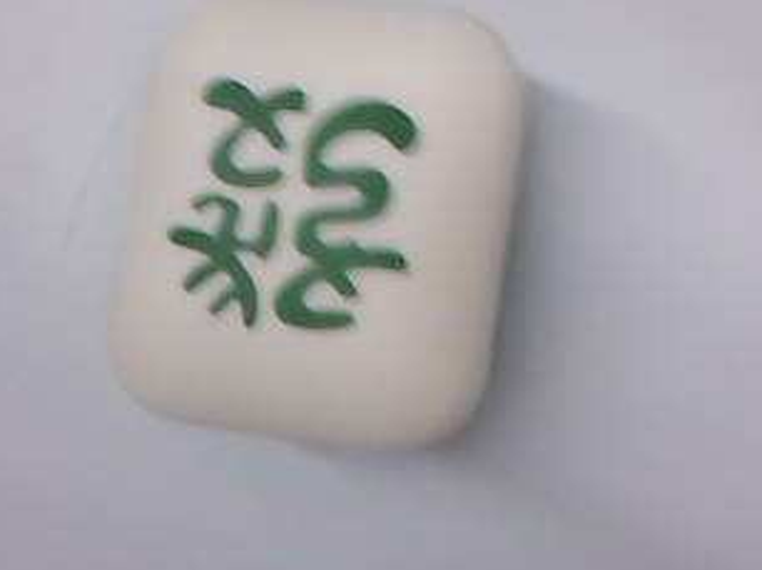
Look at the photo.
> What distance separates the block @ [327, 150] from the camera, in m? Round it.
Roughly 0.25 metres
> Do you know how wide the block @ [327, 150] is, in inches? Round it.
Roughly 3 inches
